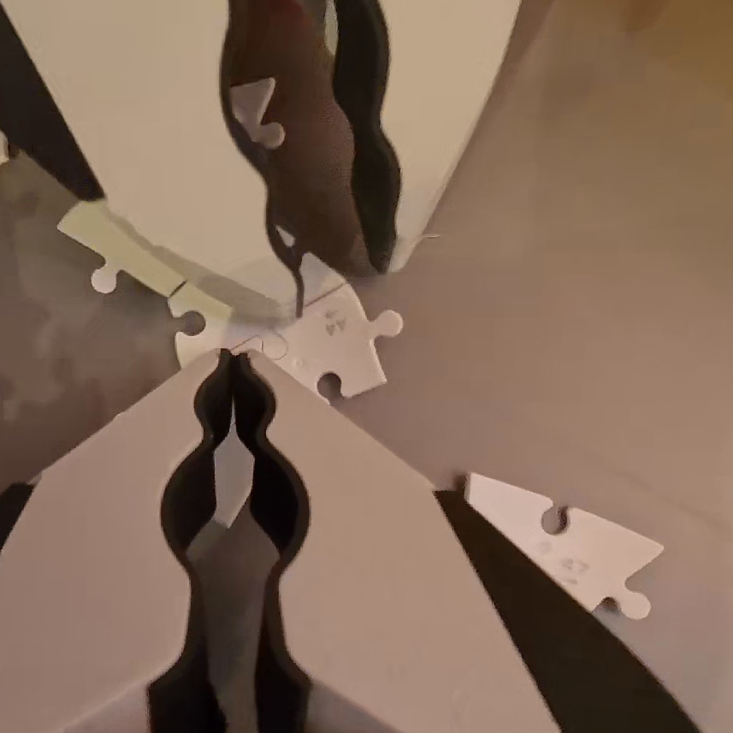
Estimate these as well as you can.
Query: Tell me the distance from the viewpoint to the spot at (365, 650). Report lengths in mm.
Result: 72 mm.
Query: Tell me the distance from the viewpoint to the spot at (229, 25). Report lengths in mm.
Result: 93 mm.
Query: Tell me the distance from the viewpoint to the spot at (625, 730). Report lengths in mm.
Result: 69 mm.
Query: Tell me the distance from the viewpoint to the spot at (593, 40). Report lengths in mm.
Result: 176 mm.
